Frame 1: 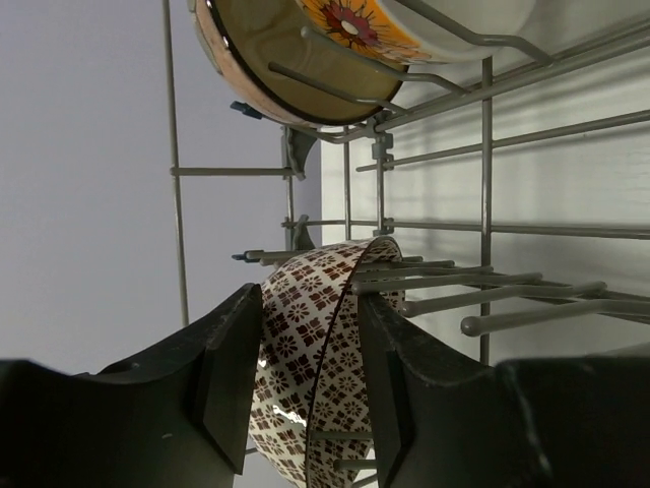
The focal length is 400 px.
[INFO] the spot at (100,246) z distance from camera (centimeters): 37.7
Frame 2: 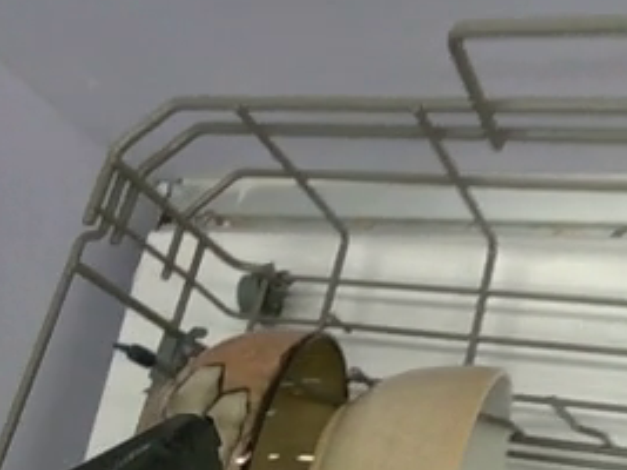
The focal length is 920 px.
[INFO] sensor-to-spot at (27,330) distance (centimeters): 57.9
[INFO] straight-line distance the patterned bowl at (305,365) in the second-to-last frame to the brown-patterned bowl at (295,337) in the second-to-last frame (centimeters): 1.1
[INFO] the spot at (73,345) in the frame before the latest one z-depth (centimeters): 38.4
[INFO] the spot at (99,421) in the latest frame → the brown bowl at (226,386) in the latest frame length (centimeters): 23.2
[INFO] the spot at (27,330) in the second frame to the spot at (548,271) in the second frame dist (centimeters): 31.2
